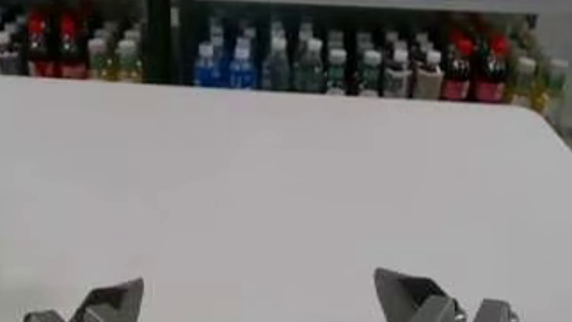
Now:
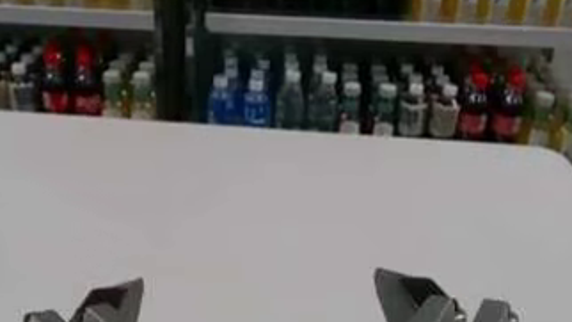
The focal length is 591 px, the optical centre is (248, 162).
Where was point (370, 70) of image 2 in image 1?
[355, 37]
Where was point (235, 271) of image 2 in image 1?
[222, 224]
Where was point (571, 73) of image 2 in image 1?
[552, 40]
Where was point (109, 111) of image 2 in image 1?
[94, 79]
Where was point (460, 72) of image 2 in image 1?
[444, 38]
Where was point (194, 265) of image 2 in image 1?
[182, 220]
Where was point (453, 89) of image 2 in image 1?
[437, 56]
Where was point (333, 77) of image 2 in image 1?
[318, 44]
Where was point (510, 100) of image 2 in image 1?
[493, 66]
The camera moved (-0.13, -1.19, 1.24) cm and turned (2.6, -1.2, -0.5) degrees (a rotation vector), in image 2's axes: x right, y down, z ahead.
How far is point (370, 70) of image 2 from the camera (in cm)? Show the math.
Match in image 1: (355, 37)
Lens distortion: small
Corrected for the turn = (355, 37) rotated by (-2.6, 1.2, 0.5) degrees = (368, 65)
Disparity in y = 65 - 70 = -5 px, too small to triangulate
Depth: about 143.6 cm
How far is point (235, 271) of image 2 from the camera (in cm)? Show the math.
Match in image 1: (222, 224)
Lens distortion: small
Corrected for the turn = (222, 224) rotated by (-2.6, 1.2, 0.5) degrees = (234, 251)
Disparity in y = 251 - 271 = -20 px
Pixels from centre = 251 - 162 = 89 px
Depth = (focal length * move down - pixels from centre * move ahead) / disparity = (591 * (-1.19) - 89 * 1.24) / (-20) = (-703.29 - 110.36) / (-20) = -813.65 / (-20) = 40.7 cm
